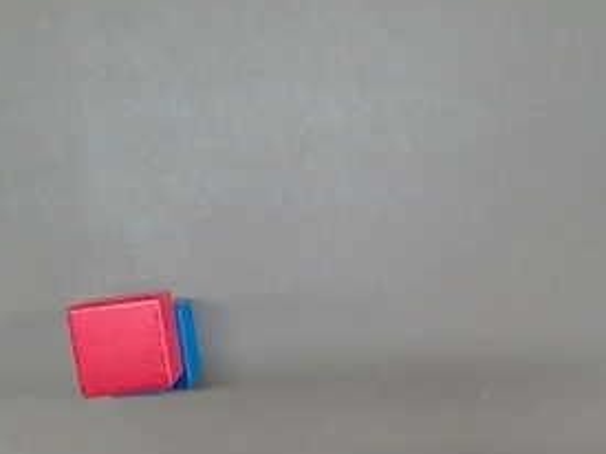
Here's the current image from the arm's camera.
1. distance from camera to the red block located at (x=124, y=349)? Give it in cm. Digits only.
44.8
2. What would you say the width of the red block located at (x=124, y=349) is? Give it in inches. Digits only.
2.2
